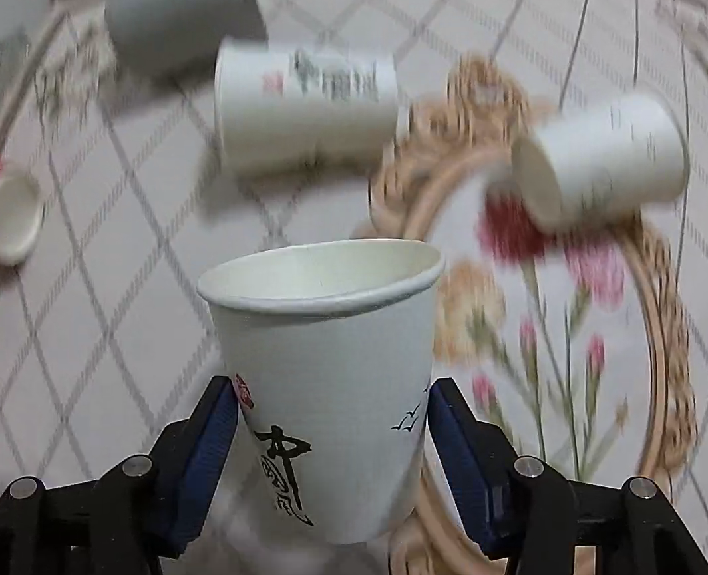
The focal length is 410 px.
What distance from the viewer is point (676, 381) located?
0.634 feet

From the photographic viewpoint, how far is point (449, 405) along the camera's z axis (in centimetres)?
10.2

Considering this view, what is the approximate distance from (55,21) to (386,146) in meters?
0.47

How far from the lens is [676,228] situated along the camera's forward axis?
0.22 metres

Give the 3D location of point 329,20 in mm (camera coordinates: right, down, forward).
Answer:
(-17, -215, 281)

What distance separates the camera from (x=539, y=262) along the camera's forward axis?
21.8 centimetres

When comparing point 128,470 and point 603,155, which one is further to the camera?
point 603,155

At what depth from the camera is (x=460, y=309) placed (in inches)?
8.37

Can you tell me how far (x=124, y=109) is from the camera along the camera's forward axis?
0.871 feet

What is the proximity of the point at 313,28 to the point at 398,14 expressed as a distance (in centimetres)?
7.1

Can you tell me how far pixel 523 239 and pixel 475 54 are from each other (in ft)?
0.51

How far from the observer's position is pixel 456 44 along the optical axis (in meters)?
0.27

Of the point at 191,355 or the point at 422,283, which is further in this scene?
the point at 191,355

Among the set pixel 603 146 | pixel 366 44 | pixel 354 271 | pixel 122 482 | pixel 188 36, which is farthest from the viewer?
pixel 366 44

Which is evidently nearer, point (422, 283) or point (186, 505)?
point (186, 505)

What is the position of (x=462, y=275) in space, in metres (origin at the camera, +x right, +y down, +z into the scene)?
(0.059, -0.006, 0.218)

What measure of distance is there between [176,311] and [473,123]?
21.9cm

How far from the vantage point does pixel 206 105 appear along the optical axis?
260 mm

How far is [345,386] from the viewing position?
0.09 metres

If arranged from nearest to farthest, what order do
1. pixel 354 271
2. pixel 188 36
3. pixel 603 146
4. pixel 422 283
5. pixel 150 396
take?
pixel 422 283 < pixel 354 271 < pixel 603 146 < pixel 150 396 < pixel 188 36

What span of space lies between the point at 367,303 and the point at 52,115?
1.205ft

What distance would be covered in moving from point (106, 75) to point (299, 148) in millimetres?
234

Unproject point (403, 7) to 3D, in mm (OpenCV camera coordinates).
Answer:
(45, -233, 284)
